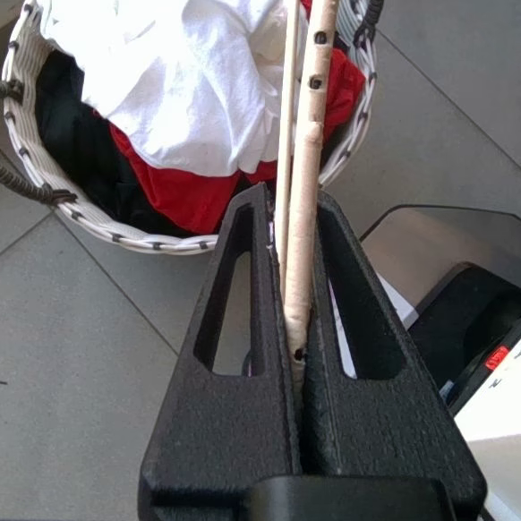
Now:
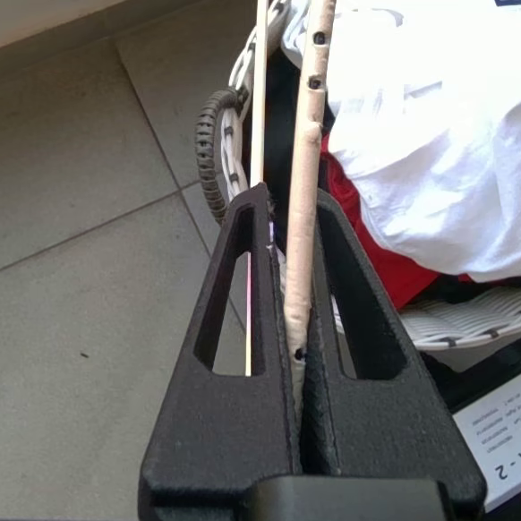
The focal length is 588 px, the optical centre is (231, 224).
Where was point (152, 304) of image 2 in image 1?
[54, 318]
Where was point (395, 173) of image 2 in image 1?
[136, 99]
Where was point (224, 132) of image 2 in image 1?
[6, 118]
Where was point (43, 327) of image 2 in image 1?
out of view
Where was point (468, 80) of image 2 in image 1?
[157, 4]
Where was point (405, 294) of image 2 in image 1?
[213, 211]
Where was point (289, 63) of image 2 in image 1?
[58, 52]
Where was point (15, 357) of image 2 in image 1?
out of view
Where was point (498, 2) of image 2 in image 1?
out of view
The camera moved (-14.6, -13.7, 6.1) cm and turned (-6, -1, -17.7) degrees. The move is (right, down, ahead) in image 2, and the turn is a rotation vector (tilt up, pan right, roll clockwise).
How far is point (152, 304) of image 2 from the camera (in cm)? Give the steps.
In image 1: (54, 318)
Lens distortion: small
Corrected for the turn = (54, 318) rotated by (6, 1, 17.7) degrees = (56, 201)
Parallax in y = 201 − 304 = -103 px
Pixels from centre = 201 − 224 = -23 px
Depth = (focal length × move down − pixels from centre × move ahead) ÷ parallax = (588 × (-13.7) − (-23) × 6.1) ÷ (-103) = (-8055.6 − (-140.3)) ÷ (-103) = -7915.3 ÷ (-103) = 76.8 cm
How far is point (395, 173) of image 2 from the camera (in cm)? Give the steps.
In image 1: (136, 99)
Lens distortion: small
Corrected for the turn = (136, 99) rotated by (6, 1, 17.7) degrees = (197, 12)
Parallax in x = 197 − 395 = -198 px
Pixels from centre = 197 − 231 = -34 px
Depth = (focal length × move right − pixels from centre × move ahead) ÷ parallax = (588 × (-14.6) − (-34) × 6.1) ÷ (-198) = (-8584.8 − (-207.4)) ÷ (-198) = -8377.4 ÷ (-198) = 42.3 cm
